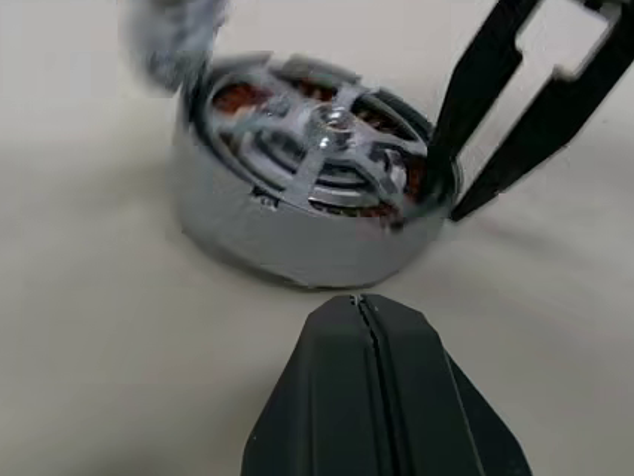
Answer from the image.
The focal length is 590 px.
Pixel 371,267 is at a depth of 16.9 centimeters.
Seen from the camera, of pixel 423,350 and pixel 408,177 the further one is pixel 408,177.
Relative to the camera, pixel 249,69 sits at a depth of 18.4 centimeters.
